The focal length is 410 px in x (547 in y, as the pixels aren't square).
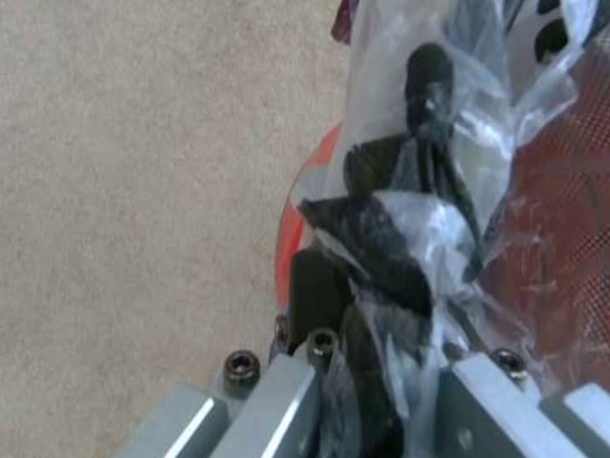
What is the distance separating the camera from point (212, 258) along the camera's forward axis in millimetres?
442

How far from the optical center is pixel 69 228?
1.273 ft

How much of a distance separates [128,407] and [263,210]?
0.677ft

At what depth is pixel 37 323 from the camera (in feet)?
1.194

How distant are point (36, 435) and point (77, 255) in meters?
0.123

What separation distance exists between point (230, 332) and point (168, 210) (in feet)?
0.385

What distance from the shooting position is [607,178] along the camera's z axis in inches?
7.39

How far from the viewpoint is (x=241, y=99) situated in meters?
0.484

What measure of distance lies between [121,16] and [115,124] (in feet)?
0.317

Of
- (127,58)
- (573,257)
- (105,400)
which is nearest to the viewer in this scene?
(573,257)

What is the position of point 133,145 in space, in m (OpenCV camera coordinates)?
(-0.181, -0.066, 0.429)

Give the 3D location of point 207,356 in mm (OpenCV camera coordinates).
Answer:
(-102, 99, 422)

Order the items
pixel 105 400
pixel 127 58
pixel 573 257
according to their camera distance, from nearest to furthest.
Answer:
pixel 573 257, pixel 105 400, pixel 127 58

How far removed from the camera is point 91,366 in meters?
0.379

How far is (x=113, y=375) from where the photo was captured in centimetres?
38.6

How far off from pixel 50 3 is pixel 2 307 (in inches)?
9.37

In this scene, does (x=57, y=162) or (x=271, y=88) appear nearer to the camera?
(x=57, y=162)

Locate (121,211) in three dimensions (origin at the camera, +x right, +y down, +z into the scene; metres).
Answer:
(-0.186, -0.013, 0.412)

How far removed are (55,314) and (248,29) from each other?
0.318 metres

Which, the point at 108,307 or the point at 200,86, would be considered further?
the point at 200,86

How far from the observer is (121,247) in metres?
0.407

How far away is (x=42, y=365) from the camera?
1.182 ft

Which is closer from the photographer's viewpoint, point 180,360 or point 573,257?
point 573,257
